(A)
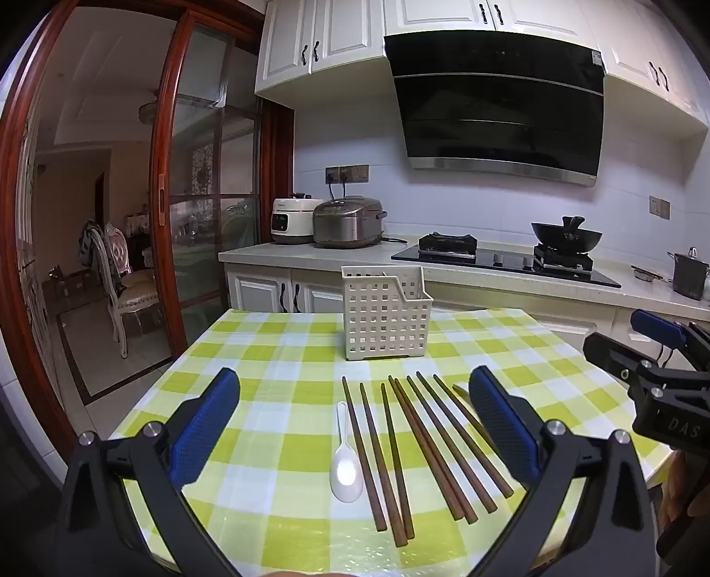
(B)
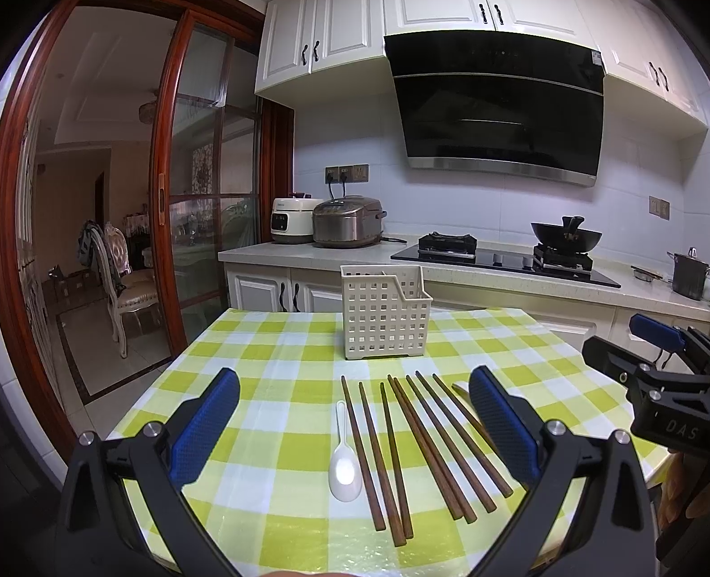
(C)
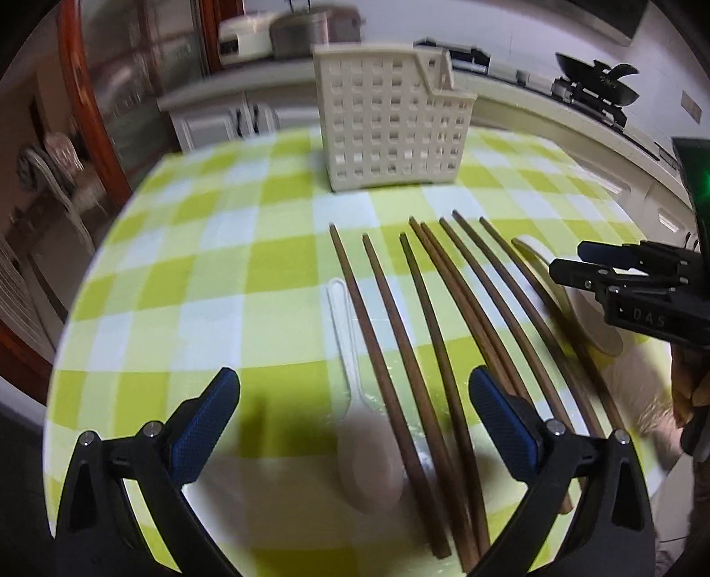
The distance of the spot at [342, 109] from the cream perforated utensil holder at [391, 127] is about 0.050 m.
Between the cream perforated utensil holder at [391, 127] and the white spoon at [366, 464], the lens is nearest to the white spoon.
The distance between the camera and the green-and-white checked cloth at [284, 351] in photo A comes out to 0.489 m.
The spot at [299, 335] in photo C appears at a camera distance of 0.175 m.
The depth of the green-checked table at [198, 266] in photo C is 0.217 m.
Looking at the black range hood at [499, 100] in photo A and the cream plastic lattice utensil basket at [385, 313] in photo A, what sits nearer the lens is the cream plastic lattice utensil basket.
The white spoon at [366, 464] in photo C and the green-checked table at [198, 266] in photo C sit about 0.206 m from each other.
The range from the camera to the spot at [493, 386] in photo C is 0.090 m.
